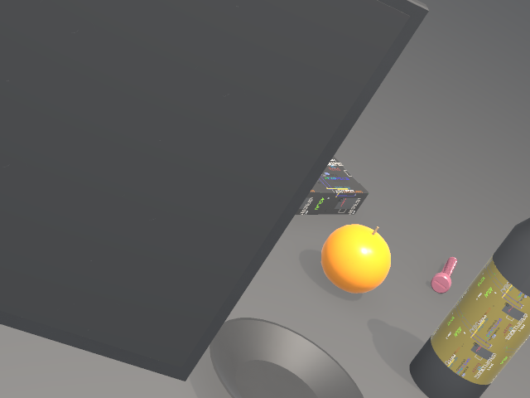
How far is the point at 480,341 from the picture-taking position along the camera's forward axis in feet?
3.83

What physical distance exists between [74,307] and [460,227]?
870mm

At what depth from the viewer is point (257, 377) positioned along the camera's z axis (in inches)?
42.16

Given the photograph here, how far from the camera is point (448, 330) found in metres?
1.19

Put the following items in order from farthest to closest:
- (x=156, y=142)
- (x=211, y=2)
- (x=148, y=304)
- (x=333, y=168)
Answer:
(x=333, y=168) → (x=148, y=304) → (x=156, y=142) → (x=211, y=2)

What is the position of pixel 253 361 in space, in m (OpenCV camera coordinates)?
(-0.010, 0.147, 1.088)

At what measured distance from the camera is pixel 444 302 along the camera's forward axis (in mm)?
1398

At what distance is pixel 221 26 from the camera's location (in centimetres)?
72.6

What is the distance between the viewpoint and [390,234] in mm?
1473

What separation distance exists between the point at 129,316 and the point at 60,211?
0.10 m

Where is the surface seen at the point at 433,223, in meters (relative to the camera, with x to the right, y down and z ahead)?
(0.219, 0.032, 1.569)

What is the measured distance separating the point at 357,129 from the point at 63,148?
0.98 meters

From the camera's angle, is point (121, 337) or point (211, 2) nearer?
point (211, 2)

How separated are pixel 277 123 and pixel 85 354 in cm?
31.2

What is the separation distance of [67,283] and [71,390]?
0.15 metres

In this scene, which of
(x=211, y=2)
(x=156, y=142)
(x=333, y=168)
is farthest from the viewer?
(x=333, y=168)

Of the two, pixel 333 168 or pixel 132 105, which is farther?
pixel 333 168

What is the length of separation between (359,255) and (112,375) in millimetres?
365

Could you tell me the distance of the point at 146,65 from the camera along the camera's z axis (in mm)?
733

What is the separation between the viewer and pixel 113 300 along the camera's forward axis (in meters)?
0.83

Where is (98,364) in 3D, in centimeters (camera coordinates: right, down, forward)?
(-13.5, 13.4, 97.7)

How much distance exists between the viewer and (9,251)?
79.3 centimetres

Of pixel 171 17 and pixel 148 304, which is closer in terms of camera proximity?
pixel 171 17
